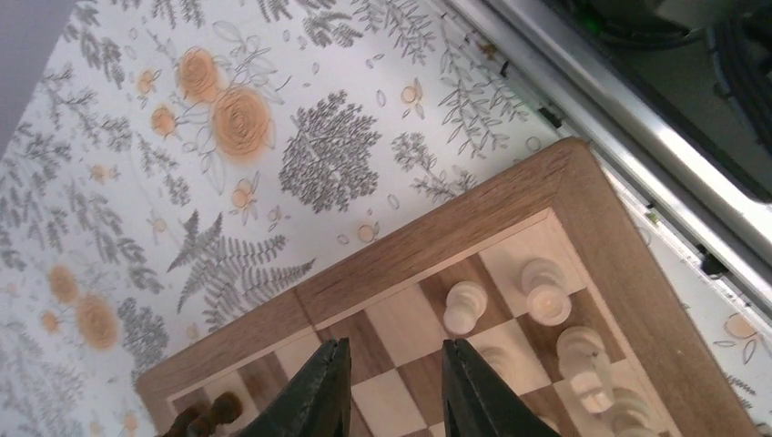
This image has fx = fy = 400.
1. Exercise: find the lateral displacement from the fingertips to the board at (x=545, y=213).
5.8 cm right
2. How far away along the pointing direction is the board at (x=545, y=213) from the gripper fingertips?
~6.7 cm
